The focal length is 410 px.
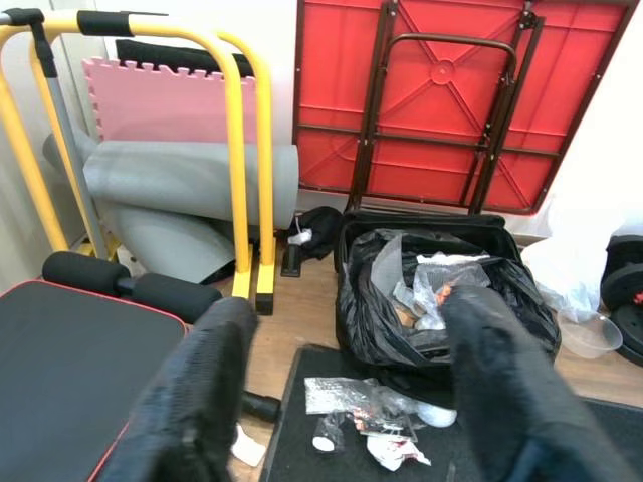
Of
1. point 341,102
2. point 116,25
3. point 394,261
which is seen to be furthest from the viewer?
point 341,102

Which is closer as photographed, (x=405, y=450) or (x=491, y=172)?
(x=405, y=450)

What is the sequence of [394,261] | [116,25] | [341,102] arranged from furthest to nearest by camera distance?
[341,102] → [394,261] → [116,25]

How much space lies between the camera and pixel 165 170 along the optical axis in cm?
107.0

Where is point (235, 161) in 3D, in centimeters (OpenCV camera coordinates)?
(-22.1, -19.8, 101.5)

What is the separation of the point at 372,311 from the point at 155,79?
36.26 inches

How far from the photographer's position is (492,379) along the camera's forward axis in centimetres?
7.3

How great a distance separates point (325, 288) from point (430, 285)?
1.247 feet

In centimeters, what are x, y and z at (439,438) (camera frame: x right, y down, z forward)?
(25.6, 44.0, 90.3)

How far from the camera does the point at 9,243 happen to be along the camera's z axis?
108.1 cm

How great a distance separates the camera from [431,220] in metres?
1.09

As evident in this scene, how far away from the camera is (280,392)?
3.224ft

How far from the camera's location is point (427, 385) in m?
0.92

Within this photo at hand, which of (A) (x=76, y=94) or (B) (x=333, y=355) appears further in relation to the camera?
(A) (x=76, y=94)

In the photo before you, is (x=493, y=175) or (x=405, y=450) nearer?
(x=405, y=450)

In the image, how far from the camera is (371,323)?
850 millimetres

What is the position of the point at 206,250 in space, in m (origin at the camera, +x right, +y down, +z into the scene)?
(-0.343, 0.029, 1.186)

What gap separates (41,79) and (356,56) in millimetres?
758

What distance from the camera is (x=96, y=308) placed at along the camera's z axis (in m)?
0.53

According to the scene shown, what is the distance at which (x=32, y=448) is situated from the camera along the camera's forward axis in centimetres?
38.1

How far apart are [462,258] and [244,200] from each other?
0.58 m

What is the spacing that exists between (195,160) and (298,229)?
1.442 ft

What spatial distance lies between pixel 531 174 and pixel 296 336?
2.916 ft
